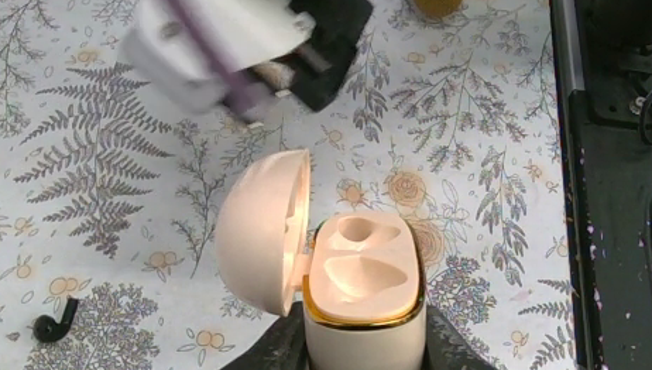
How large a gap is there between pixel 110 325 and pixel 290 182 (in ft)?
0.942

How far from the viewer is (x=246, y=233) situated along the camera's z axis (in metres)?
0.107

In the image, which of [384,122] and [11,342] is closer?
[11,342]

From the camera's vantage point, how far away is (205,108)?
0.253m

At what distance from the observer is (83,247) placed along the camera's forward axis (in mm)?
392

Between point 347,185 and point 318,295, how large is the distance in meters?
0.319

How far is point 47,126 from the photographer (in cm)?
43.8

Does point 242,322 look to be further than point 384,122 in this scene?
No

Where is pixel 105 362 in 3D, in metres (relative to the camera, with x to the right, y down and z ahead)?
(-0.128, 0.103, 0.355)

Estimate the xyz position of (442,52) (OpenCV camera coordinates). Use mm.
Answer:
(94, -104, 489)

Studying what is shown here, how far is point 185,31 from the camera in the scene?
23.9cm

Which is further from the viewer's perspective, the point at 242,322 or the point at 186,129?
the point at 186,129

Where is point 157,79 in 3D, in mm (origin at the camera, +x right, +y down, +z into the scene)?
(-65, -40, 247)

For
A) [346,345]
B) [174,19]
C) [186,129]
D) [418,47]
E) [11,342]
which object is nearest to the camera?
[346,345]

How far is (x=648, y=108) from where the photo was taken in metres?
0.449

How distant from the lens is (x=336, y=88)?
0.312 m

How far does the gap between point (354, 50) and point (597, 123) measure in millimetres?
230

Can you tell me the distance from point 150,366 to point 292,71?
0.190 metres

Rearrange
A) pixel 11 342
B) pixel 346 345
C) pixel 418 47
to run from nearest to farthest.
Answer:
pixel 346 345 < pixel 11 342 < pixel 418 47

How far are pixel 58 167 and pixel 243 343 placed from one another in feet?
0.580

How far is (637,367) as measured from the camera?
359 millimetres

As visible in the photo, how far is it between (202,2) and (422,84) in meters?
0.262

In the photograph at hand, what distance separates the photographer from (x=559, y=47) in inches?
19.85
